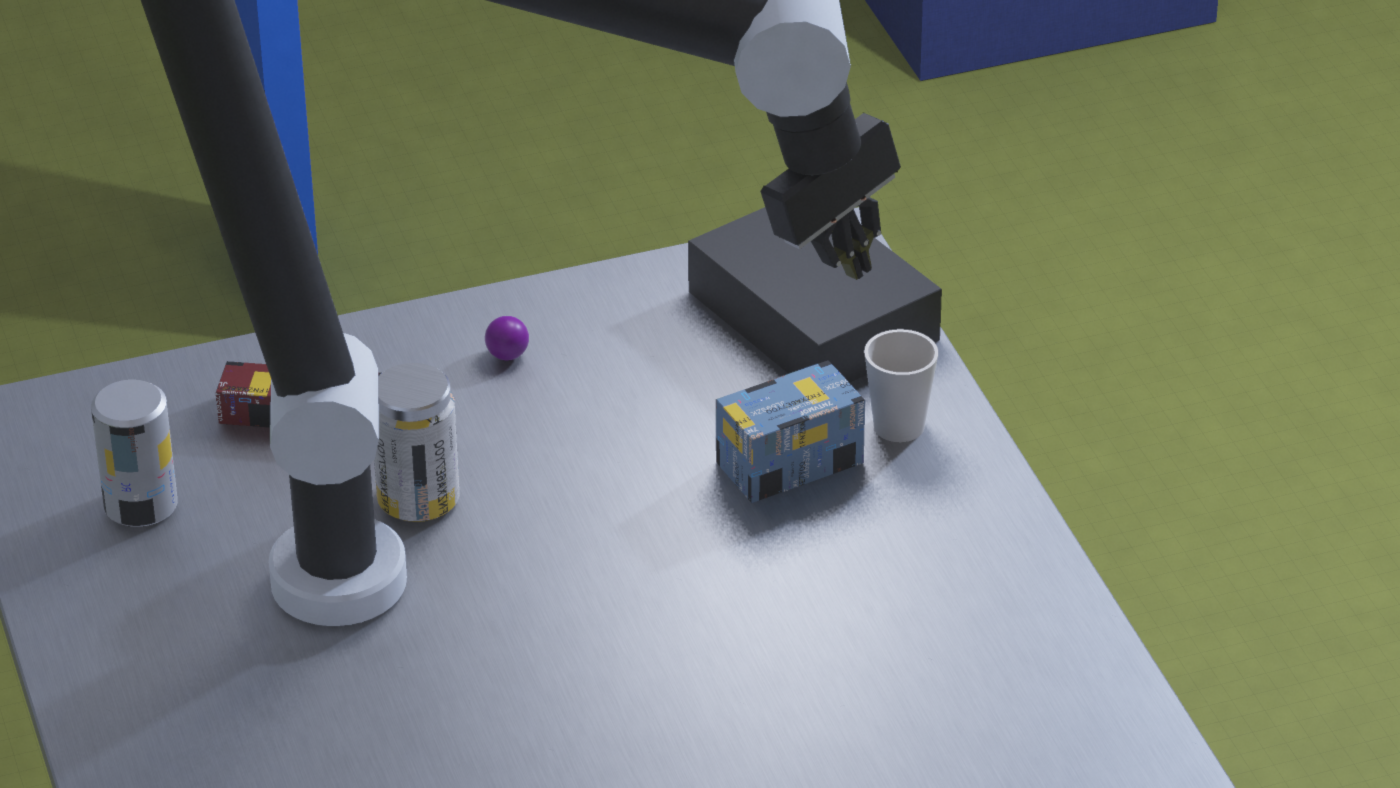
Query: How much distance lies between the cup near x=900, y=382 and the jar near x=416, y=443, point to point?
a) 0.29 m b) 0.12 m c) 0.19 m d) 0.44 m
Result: d
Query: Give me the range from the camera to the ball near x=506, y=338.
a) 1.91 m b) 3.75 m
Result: b
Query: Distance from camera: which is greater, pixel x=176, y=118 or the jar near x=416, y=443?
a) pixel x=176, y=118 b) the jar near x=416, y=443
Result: a
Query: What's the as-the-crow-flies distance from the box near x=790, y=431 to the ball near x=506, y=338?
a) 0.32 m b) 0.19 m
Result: a
